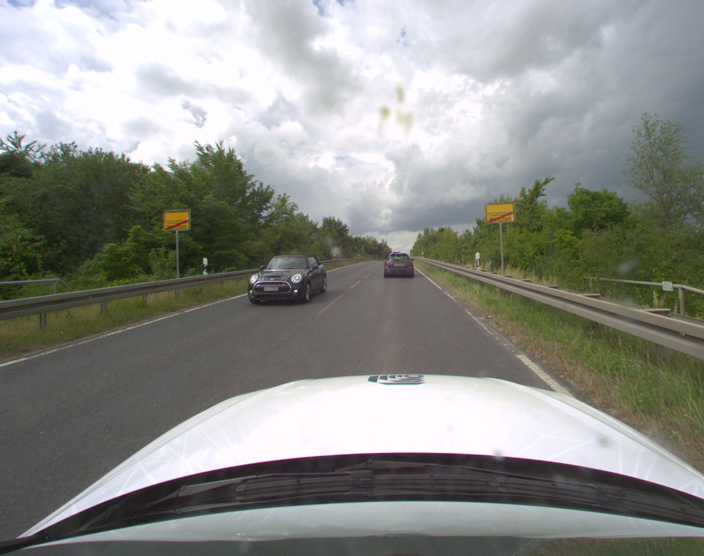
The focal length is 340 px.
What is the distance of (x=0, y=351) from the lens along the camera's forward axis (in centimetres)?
607

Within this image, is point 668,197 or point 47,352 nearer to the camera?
point 47,352

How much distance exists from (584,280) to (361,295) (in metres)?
6.58

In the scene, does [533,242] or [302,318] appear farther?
[533,242]

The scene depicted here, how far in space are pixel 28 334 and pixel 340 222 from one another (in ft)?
189

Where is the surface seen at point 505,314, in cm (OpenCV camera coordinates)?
(318, 74, 678)

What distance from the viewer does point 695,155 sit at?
38.5 feet

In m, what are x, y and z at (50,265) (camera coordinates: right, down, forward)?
(-17.63, -0.87, 22.62)

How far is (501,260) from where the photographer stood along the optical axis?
16.5 metres

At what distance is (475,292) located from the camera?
384 inches

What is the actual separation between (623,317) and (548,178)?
17.5m

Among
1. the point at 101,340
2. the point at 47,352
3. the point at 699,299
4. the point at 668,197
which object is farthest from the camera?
the point at 668,197

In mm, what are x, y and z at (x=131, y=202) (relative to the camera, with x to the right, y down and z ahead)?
(-12387, -4339, 20809)

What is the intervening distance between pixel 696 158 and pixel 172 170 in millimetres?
23730

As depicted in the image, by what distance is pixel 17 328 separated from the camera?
7.39 m

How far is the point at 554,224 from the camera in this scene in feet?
46.4

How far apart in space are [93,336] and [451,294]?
8.98 metres

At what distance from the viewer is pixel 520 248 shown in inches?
575

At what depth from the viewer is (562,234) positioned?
12.4m

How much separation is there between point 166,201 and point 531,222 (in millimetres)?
19655

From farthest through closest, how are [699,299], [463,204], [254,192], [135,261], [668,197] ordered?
[254,192] > [135,261] > [668,197] > [463,204] > [699,299]

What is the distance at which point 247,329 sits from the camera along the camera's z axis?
7175 millimetres

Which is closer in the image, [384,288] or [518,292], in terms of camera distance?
[518,292]
